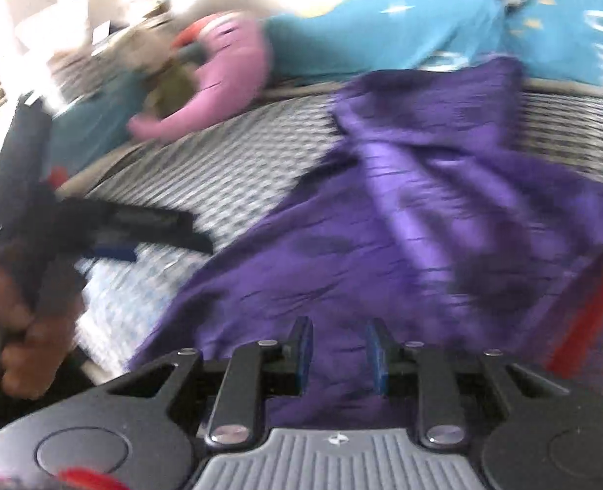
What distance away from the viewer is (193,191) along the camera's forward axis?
1.550 ft

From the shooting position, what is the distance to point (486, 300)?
18.4 centimetres

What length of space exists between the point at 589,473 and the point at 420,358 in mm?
53

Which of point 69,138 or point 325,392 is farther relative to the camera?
point 69,138

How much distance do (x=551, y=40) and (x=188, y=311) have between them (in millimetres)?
582

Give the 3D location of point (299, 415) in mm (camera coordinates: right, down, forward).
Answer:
(-3, 92, 184)

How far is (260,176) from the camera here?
1.469 feet

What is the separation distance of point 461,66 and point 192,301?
51.9cm

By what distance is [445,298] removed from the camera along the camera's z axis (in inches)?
7.41

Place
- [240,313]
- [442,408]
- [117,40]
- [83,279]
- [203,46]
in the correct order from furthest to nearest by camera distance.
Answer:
[203,46], [117,40], [240,313], [83,279], [442,408]

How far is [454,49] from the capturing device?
48.8 centimetres

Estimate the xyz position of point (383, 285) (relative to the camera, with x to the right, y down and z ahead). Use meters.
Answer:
(0.054, 0.027, 0.239)

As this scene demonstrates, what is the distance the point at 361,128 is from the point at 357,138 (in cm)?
1.2

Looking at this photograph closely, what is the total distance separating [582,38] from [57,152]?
0.919 meters

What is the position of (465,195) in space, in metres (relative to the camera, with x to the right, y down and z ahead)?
(0.111, -0.034, 0.229)

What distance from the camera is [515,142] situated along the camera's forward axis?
0.276 meters

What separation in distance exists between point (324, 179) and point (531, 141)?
0.230 meters

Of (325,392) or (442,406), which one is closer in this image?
(442,406)

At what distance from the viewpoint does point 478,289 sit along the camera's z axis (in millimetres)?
187

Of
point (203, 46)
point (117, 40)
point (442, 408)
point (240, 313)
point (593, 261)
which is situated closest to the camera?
point (442, 408)

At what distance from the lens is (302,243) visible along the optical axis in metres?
0.298

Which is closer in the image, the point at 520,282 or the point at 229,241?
the point at 520,282

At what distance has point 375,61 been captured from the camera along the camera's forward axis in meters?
0.584
